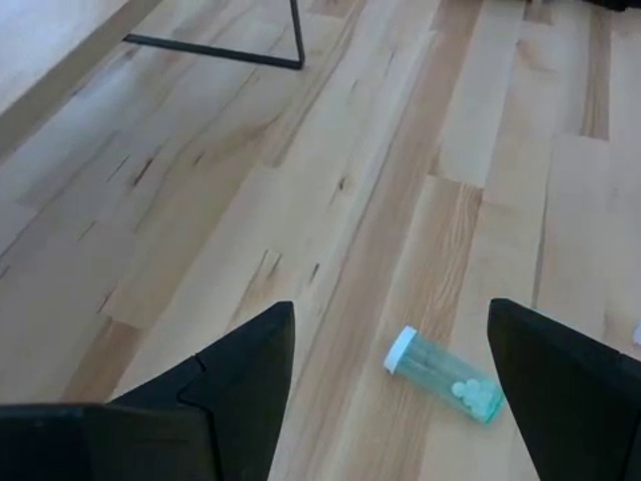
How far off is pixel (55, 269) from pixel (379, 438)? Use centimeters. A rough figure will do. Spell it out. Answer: twenty-five centimetres
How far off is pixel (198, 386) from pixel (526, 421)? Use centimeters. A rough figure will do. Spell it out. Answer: six centimetres
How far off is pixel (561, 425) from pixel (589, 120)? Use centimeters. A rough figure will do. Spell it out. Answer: thirty-six centimetres
